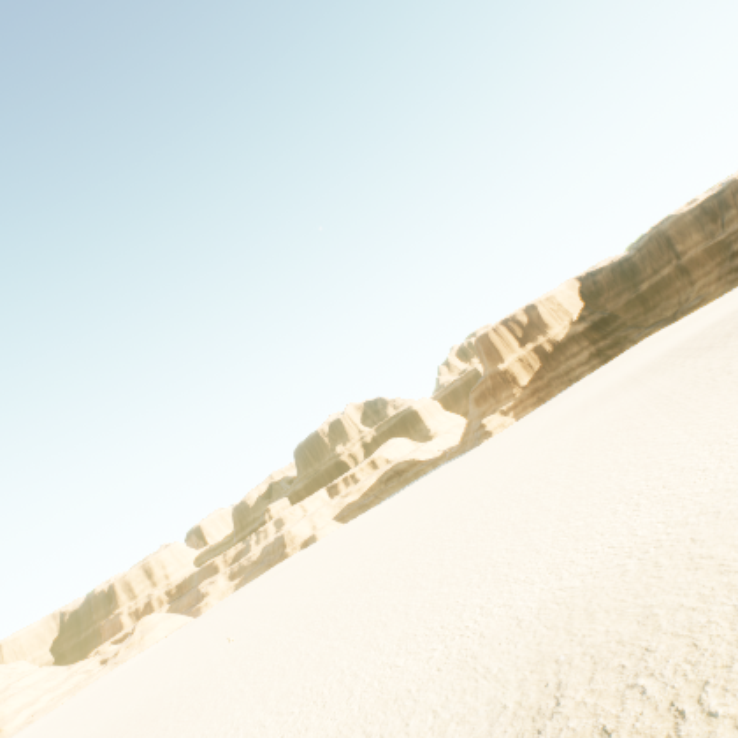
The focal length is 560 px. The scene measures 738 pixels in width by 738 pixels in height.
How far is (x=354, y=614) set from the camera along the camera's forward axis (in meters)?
17.9

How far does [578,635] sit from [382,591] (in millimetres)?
12340

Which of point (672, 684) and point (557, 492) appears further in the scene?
point (557, 492)

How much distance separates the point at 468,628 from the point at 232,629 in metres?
32.3

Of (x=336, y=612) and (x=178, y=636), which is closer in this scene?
(x=336, y=612)

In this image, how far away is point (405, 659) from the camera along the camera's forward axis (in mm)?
10636

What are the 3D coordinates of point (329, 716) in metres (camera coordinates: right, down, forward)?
(-0.75, 6.49, 9.95)

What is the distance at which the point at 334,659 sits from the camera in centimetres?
1368

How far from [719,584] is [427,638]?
19.5 feet

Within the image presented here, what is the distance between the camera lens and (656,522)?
10172 mm

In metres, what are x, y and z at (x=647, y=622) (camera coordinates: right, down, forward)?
(3.37, 3.13, 6.90)

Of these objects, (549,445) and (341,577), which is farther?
(549,445)

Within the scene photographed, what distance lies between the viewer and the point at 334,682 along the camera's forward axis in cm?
1179

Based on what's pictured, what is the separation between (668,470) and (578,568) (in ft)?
14.4

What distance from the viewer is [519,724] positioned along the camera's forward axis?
6235 millimetres

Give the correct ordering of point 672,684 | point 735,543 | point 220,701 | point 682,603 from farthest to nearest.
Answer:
point 220,701 → point 735,543 → point 682,603 → point 672,684

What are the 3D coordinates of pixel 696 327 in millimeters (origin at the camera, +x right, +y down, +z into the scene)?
(30391, -3489, 55556)

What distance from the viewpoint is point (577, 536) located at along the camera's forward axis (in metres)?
12.1

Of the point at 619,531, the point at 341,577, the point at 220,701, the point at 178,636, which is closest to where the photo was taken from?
the point at 619,531

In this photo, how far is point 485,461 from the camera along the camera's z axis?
50.2 meters

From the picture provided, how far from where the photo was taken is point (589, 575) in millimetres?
9506

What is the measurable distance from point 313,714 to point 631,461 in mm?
10922

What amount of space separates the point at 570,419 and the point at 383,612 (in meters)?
29.0
